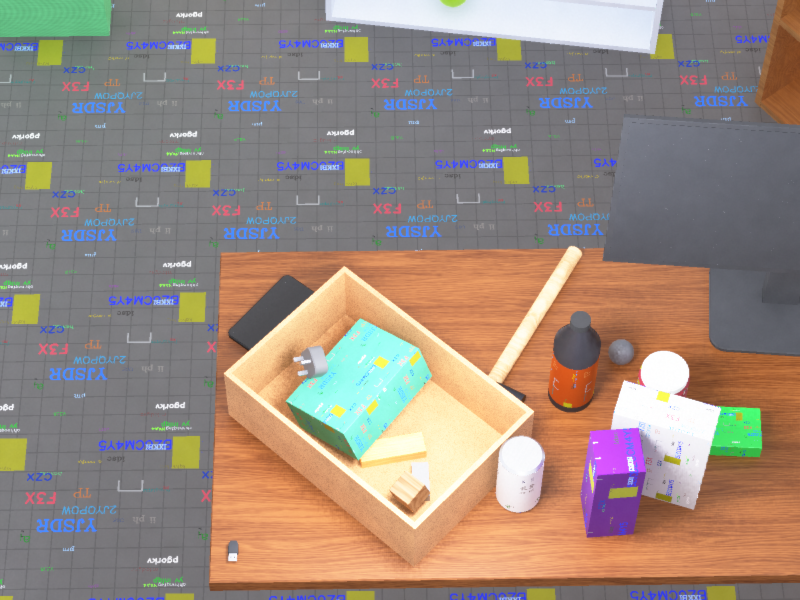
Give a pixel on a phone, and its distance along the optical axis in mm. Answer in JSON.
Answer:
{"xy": [269, 311], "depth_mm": 3332}

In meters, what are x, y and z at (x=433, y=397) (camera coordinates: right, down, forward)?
(0.051, 0.149, 3.254)

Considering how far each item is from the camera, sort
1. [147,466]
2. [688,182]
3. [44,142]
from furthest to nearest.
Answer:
1. [44,142]
2. [147,466]
3. [688,182]

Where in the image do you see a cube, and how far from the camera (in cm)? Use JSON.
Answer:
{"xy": [409, 491], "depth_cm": 310.6}

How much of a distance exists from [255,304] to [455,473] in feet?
1.410

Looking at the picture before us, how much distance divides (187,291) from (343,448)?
1272 mm

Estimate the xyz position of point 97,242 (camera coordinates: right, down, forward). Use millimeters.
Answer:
(-628, -119, 4418)

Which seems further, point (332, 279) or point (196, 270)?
point (196, 270)

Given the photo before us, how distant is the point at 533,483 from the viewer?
3.079 metres

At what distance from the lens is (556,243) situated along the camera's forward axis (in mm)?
4422

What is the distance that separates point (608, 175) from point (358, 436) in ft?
5.096

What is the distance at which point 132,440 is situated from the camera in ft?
13.645

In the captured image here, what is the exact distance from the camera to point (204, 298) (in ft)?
14.247

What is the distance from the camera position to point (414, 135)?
4.575 meters

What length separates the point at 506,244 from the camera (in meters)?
4.420

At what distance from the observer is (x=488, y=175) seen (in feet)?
14.821

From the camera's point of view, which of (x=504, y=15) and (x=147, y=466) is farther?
(x=504, y=15)

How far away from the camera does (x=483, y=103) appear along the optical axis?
182.07 inches

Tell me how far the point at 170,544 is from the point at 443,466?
1007 millimetres
